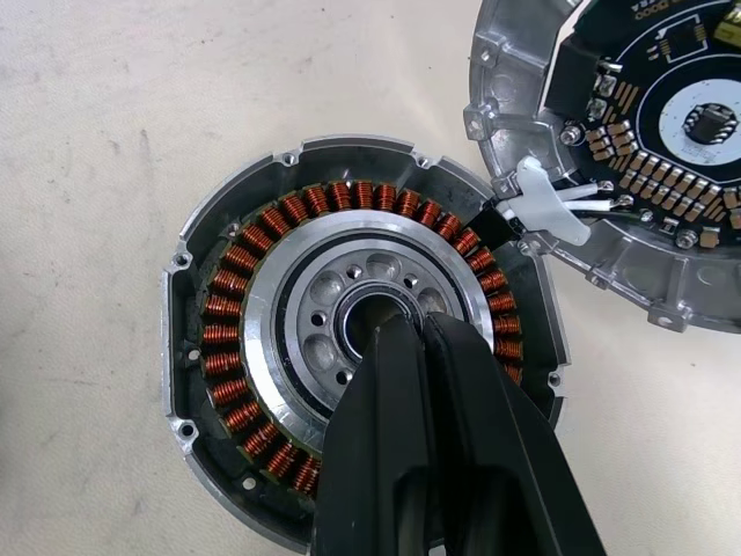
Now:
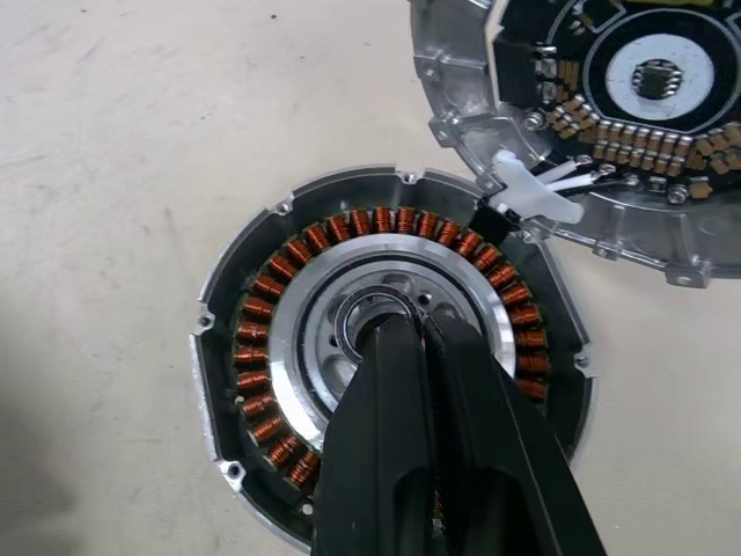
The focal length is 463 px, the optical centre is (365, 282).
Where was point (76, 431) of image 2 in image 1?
out of view
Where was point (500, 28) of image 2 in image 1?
[571, 32]
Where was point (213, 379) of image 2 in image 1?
[175, 325]
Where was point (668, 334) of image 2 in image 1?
[615, 368]
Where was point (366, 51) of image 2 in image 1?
[389, 23]
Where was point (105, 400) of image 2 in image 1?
[31, 327]
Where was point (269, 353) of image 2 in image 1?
[244, 310]
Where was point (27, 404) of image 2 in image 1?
out of view
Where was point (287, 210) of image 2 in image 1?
[292, 162]
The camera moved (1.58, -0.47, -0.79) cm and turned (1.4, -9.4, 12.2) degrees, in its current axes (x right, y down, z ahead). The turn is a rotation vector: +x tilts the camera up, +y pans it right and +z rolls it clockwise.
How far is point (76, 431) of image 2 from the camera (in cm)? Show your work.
In image 1: out of view, so can't triangulate
Depth by eye: about 12.6 cm
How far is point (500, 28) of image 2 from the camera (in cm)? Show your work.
In image 1: (571, 32)
Lens distortion: small
With the camera's turn undone = (571, 32) rotated by (-1.4, 9.4, -12.2) degrees = (603, -22)
Shift in x = 603 - 500 = 103 px
Pixels from centre = 603 - 365 = 238 px
Depth = (focal length * move right - pixels from centre * move ahead) / shift = (463 * 1.58 - 238 * (-0.79)) / 103 = (731.54 - (-188.02)) / 103 = 919.56 / 103 = 8.9 cm
